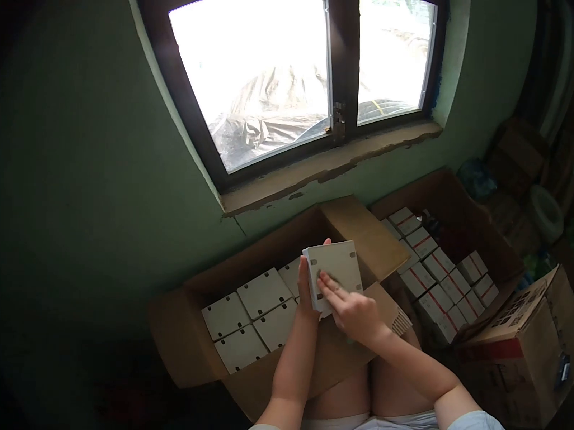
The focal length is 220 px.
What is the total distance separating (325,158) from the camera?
0.608 m

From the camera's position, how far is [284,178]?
0.572 metres

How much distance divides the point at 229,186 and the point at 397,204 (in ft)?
2.345

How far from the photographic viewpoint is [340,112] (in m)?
0.542

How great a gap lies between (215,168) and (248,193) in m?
0.107

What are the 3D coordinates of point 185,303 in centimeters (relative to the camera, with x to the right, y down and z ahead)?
(-28.4, 24.0, 53.0)

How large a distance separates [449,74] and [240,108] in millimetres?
1776

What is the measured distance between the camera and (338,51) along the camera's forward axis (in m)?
0.406

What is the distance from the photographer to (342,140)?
62.1 cm

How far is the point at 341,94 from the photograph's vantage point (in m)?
0.499

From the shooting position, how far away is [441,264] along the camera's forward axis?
0.731m

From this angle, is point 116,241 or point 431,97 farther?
point 431,97

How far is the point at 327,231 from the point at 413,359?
0.388m

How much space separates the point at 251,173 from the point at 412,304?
71.9 cm

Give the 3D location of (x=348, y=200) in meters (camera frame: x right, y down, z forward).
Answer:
(0.185, -0.043, 0.646)

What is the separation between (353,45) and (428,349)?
1011 mm

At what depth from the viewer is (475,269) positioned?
67.4cm

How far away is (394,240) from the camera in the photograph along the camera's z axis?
1.857ft

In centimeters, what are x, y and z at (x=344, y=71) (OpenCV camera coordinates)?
(13.4, -35.6, 45.0)
